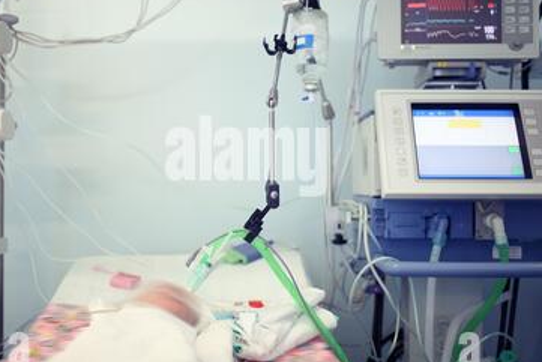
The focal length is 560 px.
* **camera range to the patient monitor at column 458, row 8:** 4.0 feet
